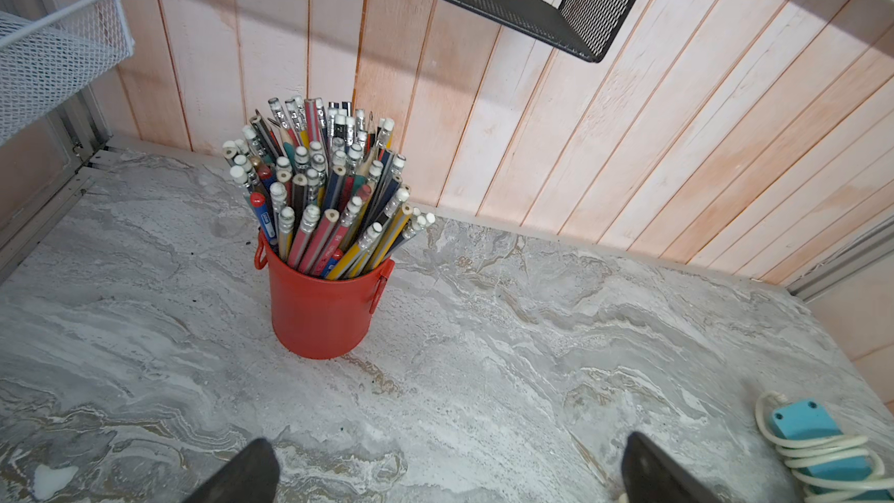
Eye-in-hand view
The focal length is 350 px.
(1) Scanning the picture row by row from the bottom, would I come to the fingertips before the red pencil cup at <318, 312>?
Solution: Yes.
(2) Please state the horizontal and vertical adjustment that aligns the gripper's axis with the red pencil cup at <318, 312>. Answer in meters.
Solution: It's 0.097 meters to the left and 0.063 meters down.
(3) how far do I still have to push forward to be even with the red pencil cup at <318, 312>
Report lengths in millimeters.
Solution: 148 millimeters along the approach axis.
